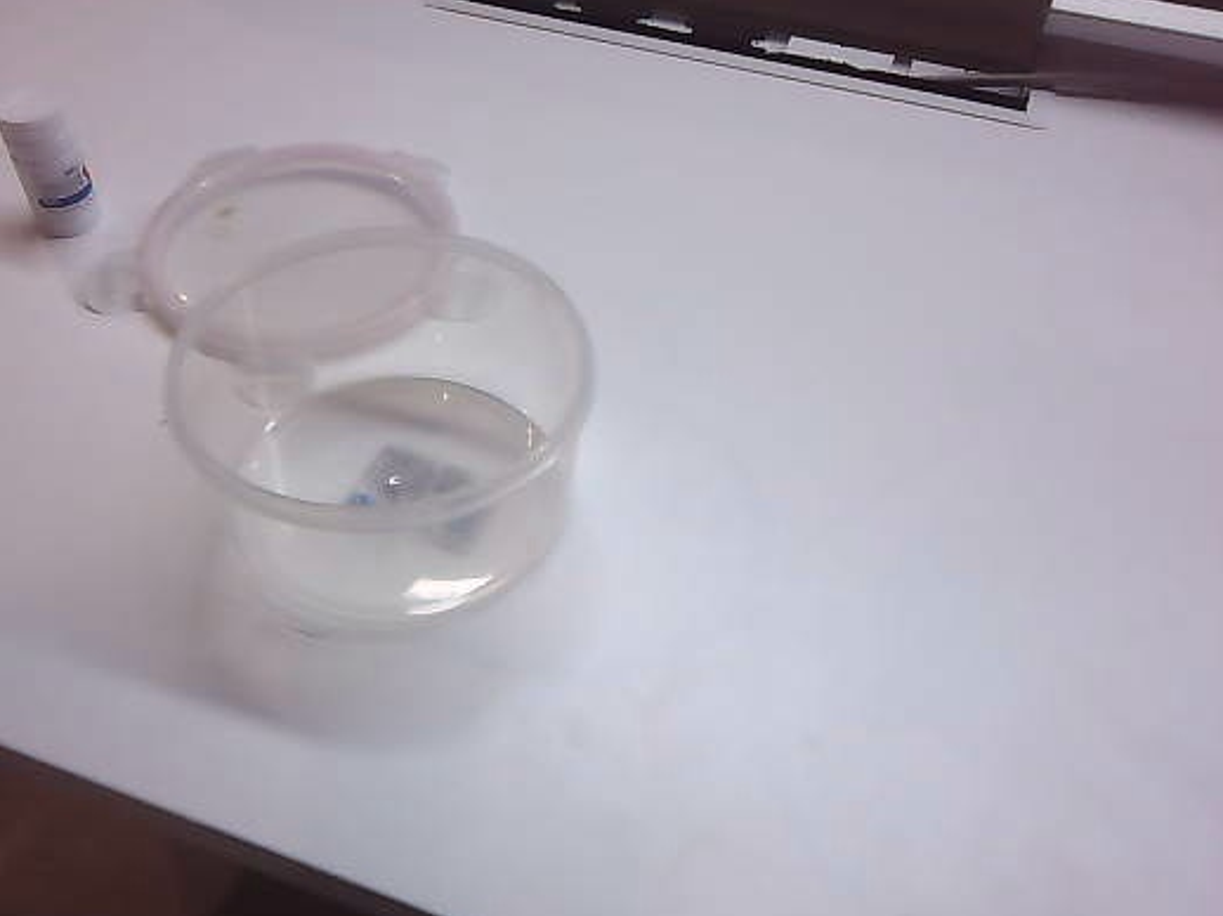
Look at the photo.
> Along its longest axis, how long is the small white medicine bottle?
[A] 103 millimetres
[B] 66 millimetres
[B]
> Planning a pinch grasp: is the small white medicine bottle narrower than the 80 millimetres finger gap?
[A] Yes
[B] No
[A]
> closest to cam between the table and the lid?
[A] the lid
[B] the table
[B]
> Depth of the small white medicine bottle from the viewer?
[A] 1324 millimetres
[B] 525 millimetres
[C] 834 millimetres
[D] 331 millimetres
[B]
